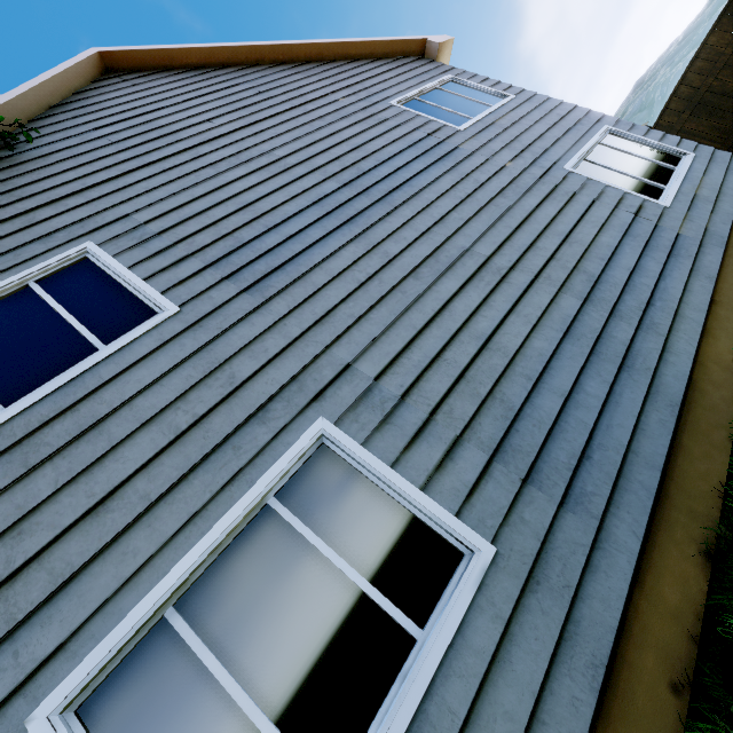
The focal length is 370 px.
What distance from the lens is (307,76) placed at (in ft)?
21.2

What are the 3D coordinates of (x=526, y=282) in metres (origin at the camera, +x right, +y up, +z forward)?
(1.58, 0.83, 3.63)

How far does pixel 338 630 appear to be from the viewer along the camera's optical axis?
6.46 ft

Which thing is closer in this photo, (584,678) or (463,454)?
(584,678)

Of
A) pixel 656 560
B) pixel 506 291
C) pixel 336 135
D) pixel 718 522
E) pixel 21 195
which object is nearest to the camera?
pixel 656 560

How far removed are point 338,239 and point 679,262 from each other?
12.2 feet

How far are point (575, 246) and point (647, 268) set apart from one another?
2.48 feet

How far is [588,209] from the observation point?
14.9 feet

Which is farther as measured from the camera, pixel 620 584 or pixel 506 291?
pixel 506 291

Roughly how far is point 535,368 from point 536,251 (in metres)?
1.63

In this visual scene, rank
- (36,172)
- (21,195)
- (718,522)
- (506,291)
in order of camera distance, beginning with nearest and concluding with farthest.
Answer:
(718,522) → (506,291) → (21,195) → (36,172)

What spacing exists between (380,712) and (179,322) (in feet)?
9.56

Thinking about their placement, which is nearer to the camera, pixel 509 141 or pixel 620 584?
pixel 620 584

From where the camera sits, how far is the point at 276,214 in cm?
403

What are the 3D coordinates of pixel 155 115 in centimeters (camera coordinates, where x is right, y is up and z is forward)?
(-301, 358, 522)

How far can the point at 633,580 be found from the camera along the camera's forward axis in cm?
217

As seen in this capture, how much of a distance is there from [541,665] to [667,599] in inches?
35.2

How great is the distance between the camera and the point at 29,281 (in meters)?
3.26

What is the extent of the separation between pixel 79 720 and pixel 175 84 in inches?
303

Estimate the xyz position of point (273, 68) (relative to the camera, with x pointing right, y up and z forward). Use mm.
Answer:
(-1684, 5384, 6613)

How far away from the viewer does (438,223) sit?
4137 millimetres

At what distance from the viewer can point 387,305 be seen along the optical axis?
10.9 ft

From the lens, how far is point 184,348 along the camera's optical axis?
291 centimetres
